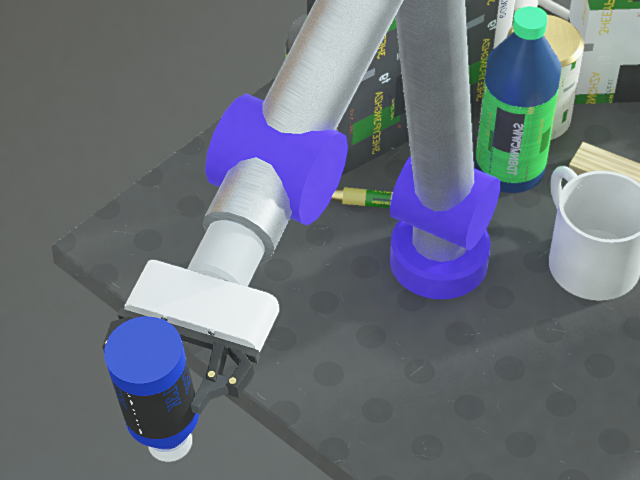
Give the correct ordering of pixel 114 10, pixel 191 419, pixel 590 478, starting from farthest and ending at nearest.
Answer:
pixel 114 10
pixel 590 478
pixel 191 419

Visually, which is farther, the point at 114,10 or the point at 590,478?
the point at 114,10

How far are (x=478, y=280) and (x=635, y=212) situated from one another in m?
0.16

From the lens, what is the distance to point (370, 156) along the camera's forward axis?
175.0 cm

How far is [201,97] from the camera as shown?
2680mm

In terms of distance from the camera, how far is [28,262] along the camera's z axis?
246.9 cm

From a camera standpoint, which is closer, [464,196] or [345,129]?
[464,196]

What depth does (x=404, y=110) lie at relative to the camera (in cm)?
173.3

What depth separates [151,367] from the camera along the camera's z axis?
1101 millimetres

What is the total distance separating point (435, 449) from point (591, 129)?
41.9cm

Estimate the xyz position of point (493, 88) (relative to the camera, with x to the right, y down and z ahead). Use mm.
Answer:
(159, -139, 1644)

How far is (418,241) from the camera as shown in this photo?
5.334ft

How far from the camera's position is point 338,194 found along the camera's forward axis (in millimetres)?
1710

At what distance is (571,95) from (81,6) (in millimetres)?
1251

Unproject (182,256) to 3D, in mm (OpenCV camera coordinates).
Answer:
(-129, 15, 1674)

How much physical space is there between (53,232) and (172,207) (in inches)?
32.47

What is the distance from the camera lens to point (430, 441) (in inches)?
60.82
